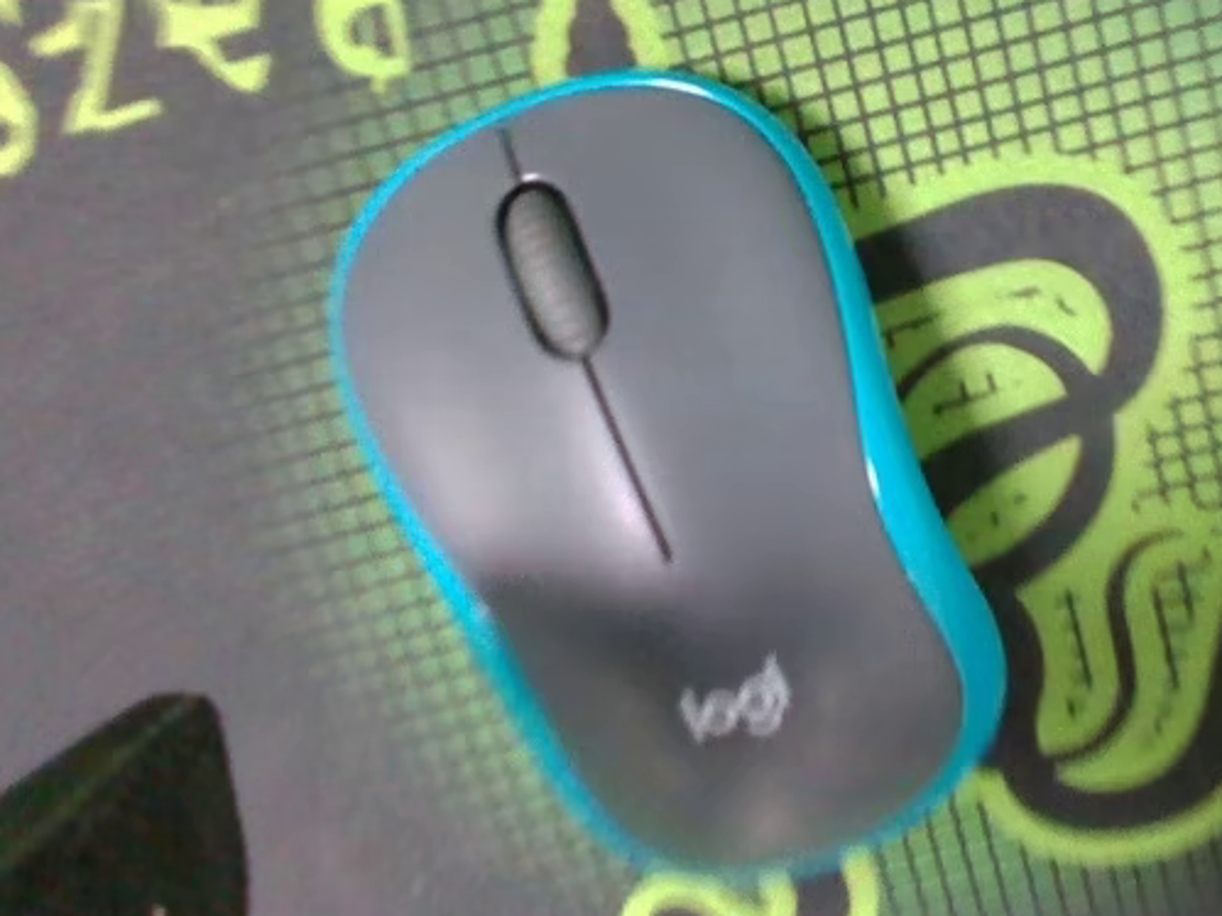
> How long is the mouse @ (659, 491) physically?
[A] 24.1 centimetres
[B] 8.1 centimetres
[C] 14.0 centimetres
B
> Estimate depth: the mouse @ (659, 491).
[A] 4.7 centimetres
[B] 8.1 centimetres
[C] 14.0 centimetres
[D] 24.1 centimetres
C
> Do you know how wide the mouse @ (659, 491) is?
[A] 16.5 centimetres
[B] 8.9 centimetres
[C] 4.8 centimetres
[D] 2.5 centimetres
C
